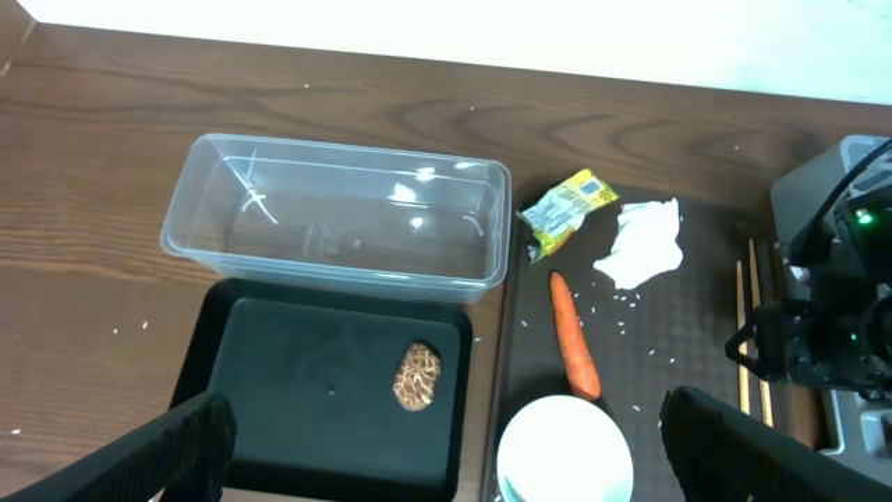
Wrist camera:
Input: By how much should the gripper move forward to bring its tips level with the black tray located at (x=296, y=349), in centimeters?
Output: 30.5 cm forward.
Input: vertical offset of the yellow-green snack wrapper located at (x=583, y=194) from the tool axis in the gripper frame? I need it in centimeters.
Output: Go 9.3 cm down.
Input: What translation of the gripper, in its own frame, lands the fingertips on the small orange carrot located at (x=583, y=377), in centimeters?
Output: Move the gripper 13.2 cm to the right, 23.3 cm down and 27.3 cm forward.
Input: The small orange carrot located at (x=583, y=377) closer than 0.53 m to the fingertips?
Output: Yes
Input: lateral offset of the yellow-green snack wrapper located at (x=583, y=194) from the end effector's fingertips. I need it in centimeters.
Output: Approximately 15.0 cm to the right.
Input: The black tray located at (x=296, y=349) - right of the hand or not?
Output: No
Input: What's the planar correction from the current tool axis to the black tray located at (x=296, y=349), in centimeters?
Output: To center the black tray located at (x=296, y=349) on the tool axis, the gripper moves 15.9 cm to the left and 22.5 cm down.
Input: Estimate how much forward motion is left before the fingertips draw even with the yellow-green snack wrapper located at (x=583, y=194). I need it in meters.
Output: Estimated 0.413 m.
